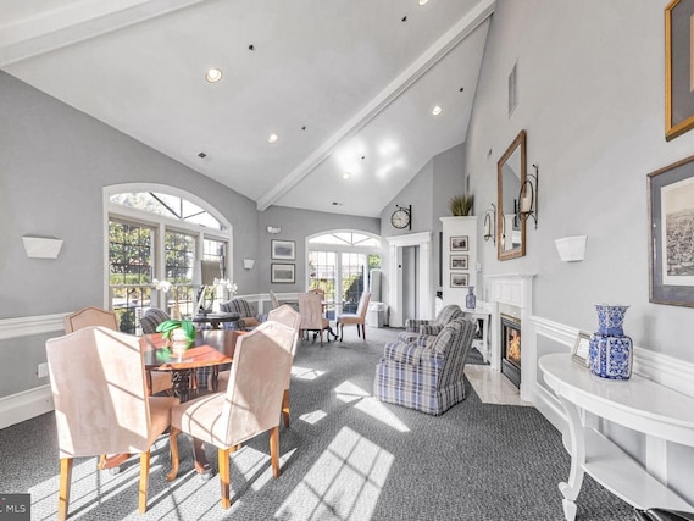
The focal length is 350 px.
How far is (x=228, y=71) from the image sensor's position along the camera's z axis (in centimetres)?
361

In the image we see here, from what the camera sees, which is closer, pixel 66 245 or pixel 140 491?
pixel 140 491

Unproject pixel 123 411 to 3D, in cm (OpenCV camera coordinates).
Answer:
(-116, 79, 178)

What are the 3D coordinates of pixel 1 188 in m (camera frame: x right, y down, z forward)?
(-2.78, -0.58, 2.71)

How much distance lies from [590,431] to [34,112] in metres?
4.84

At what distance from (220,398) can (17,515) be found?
1.08 metres

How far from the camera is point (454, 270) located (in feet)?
20.5

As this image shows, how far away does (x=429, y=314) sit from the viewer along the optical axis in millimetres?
7115

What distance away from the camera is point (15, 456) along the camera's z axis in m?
2.28

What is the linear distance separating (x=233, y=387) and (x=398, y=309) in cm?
654

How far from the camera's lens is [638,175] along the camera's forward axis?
1.92m

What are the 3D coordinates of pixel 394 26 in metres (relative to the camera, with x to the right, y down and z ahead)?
(0.55, -2.77, 4.15)

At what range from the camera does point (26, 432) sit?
2626 mm

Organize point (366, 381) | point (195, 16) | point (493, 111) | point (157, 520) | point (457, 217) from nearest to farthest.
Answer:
point (157, 520) < point (195, 16) < point (366, 381) < point (493, 111) < point (457, 217)

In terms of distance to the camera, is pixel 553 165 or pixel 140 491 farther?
pixel 553 165

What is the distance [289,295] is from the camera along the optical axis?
781 cm

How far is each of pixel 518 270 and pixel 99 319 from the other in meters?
4.17

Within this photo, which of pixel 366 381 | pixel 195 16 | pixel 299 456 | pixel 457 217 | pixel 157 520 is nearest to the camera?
pixel 157 520

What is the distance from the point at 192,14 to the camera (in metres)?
2.89

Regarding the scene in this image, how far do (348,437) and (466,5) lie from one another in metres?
5.04

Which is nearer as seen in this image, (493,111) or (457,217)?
(493,111)

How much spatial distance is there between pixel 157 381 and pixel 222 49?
3.06 m

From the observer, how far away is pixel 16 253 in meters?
2.81
